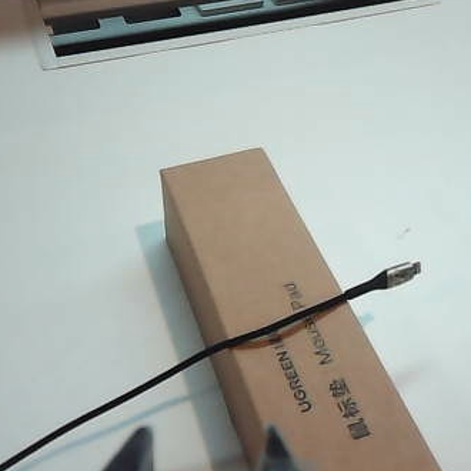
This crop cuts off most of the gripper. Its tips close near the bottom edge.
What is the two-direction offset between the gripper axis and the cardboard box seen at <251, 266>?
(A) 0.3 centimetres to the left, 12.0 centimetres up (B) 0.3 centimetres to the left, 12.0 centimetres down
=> (B)
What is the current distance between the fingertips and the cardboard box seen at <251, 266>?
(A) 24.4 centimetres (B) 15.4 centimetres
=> (A)
